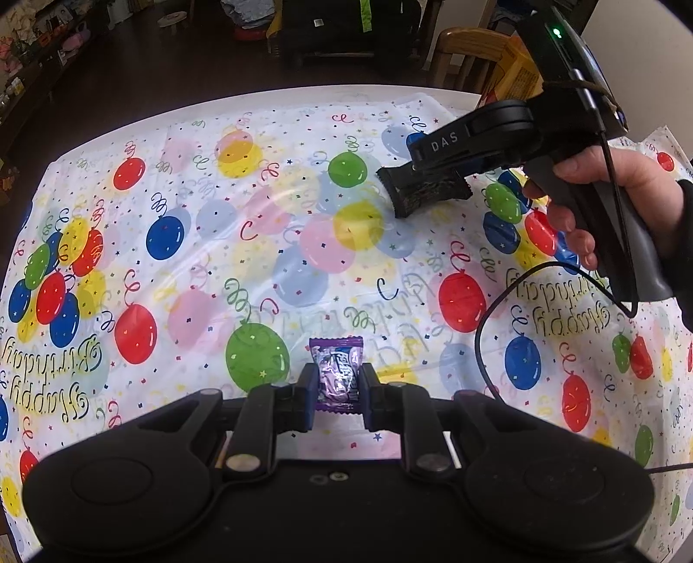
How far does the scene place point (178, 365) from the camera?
211 millimetres

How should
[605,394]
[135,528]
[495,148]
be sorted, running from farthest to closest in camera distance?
[605,394]
[495,148]
[135,528]

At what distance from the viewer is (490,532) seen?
4.0cm

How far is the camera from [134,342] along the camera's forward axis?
213 millimetres

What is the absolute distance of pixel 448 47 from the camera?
50.5cm

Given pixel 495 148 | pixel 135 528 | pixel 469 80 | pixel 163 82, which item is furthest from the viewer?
pixel 163 82

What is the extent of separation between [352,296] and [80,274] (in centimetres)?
25.3

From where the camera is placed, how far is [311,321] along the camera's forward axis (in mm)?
234

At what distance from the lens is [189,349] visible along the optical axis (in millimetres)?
217

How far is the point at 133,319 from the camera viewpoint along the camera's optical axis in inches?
8.66

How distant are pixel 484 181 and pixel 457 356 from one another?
0.20 metres

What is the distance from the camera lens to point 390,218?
0.900ft

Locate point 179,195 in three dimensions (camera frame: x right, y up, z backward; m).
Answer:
(-0.152, 0.094, -0.268)

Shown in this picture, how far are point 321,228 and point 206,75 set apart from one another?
1.87 m

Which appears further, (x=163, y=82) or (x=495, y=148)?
(x=163, y=82)

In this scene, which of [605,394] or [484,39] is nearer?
[605,394]

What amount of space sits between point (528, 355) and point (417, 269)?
122 mm

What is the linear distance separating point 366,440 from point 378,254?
0.14 meters

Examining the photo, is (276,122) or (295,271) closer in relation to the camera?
(295,271)

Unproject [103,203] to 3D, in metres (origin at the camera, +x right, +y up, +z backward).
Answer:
(-0.246, 0.095, -0.259)

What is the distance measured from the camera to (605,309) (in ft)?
0.85

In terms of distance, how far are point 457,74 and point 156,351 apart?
2.697 ft

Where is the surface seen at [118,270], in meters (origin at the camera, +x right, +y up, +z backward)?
(-0.194, 0.021, -0.234)
